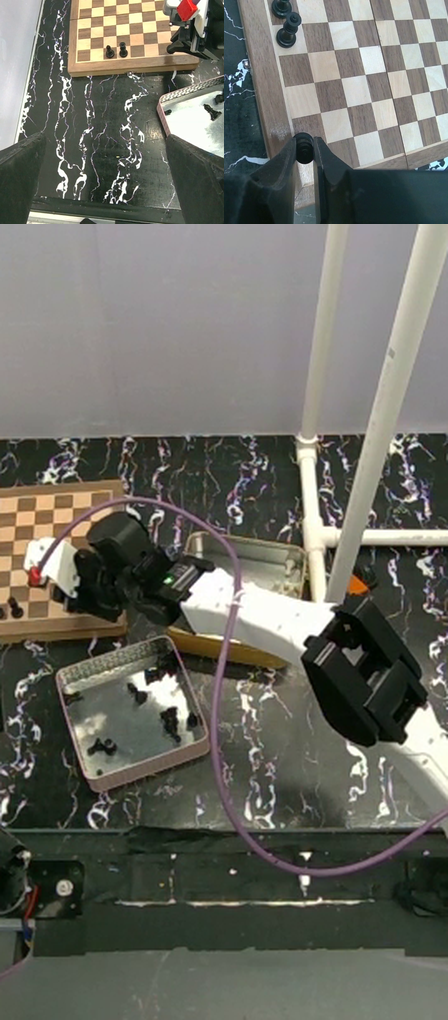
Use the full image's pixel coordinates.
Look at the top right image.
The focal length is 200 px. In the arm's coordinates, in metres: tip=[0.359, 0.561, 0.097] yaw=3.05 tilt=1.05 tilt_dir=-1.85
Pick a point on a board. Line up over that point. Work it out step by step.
Board: at (371, 70)
Where the gripper would land: (302, 140)
Offset right in the image: about 0.087 m
Offset up in the image: about 0.077 m
Image right, in the arm's axes = (cos(yaw), sin(yaw)) = (cos(3.05), sin(3.05)) = (-0.996, 0.091)
Image up, in the arm's axes = (-sin(yaw), cos(yaw)) = (-0.091, -0.996)
Move = offset right * image right + offset up * image up = 0.087 * (-0.996, 0.091) + 0.077 * (-0.091, -0.996) = (-0.094, -0.069) m
Goal = tip + move = (0.359, 0.561) + (-0.094, -0.069) = (0.265, 0.492) m
Distance to move = sqrt((-0.094)^2 + (-0.069)^2) = 0.117 m
Lined up already (within 0.02 m)? 0.117 >= 0.02, so no
